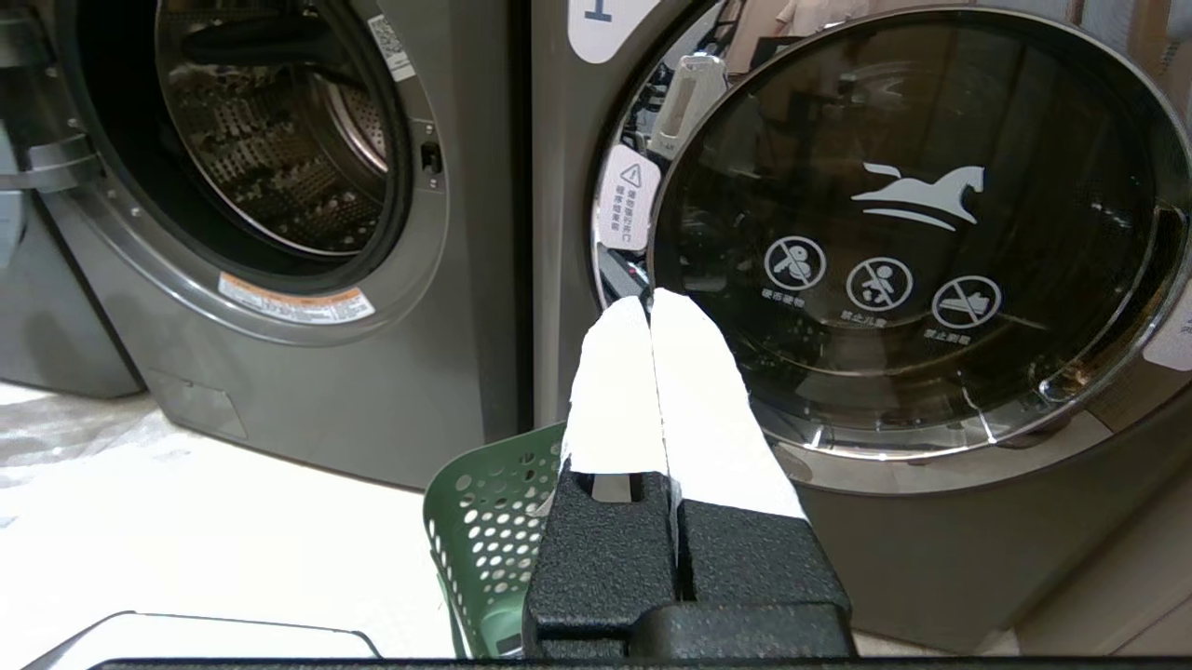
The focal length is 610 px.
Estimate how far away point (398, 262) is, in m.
0.76
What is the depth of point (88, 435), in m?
1.06
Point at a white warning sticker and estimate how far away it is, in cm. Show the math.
Pixel: (630, 173)
Endpoints: (617, 248), (636, 152)
Size in the image = √((636 − 617)² + (248 − 152)²) = 98 px
Actual size ≈ 9.4 cm
Depth = focal length × actual size / size in the image = 610 × 9.4 / 98 = 58.5 cm
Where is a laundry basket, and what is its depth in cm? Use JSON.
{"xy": [490, 489], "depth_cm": 72.0}
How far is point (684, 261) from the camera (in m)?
0.58
